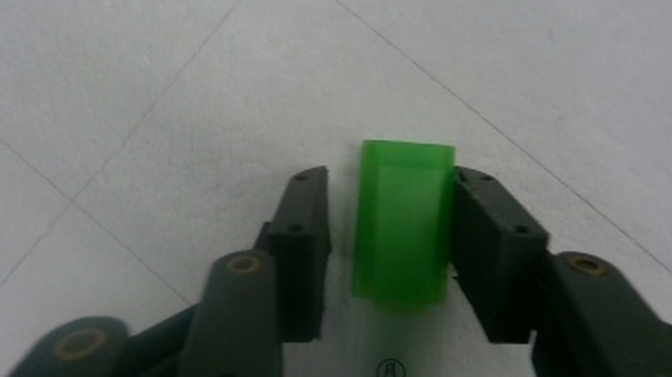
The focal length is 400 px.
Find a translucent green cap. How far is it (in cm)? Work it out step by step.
Pixel: (407, 170)
Endpoints: (397, 304), (408, 144)
Span in pixels = sqrt((408 - 397)^2 + (304 - 144)^2) = 160 px
True span: about 3.5 cm
Depth = focal length * true span / span in pixels = 400 * 3.5 / 160 = 8.8 cm
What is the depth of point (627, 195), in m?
0.113
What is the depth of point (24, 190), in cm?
11.5
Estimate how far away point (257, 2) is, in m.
0.115
